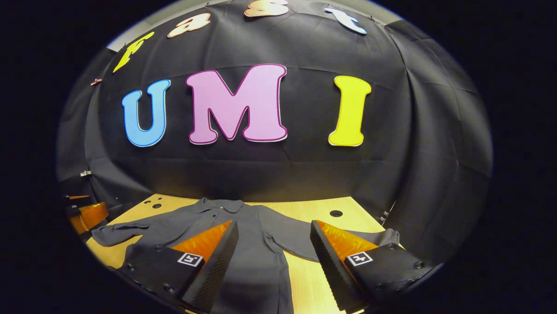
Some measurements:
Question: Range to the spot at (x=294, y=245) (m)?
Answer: approx. 0.352 m

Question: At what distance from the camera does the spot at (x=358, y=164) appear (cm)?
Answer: approx. 57.7 cm

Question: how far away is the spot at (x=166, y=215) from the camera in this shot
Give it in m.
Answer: approx. 0.433 m

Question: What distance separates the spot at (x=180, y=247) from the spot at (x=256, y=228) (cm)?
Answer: approx. 40.0 cm

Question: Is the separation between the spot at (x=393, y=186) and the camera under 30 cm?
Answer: no

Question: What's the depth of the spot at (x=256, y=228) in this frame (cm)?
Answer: approx. 42.4 cm

